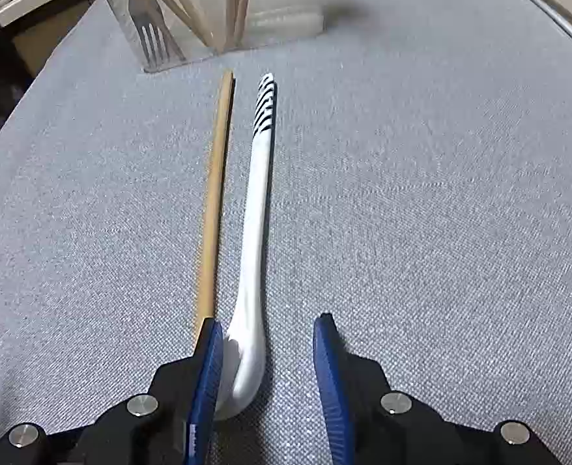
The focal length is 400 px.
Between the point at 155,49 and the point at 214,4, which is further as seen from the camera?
the point at 155,49

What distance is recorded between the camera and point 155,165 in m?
0.199

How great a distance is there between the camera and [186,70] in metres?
0.259

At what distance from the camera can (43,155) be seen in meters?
0.239

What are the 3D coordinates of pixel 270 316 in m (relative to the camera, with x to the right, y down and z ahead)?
(-0.005, 0.029, 0.137)

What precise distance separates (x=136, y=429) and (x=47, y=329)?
0.114 metres

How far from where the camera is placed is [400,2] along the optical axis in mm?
260

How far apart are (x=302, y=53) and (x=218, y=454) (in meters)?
0.226

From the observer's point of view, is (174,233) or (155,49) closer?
(174,233)

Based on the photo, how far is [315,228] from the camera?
15.5 centimetres

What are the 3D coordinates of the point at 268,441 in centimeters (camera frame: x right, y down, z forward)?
(-0.5, 6.4, 11.1)

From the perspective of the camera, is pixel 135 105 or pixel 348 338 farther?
pixel 135 105

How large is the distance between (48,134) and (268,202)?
200 mm

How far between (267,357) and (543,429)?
9.4 cm

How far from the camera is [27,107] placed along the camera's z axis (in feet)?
0.989

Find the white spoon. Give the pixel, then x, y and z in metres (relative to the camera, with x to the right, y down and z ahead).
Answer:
[256, 225], at (-0.012, -0.003, 0.156)

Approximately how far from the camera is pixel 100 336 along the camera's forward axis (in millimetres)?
145

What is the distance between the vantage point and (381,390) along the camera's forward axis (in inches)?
3.31
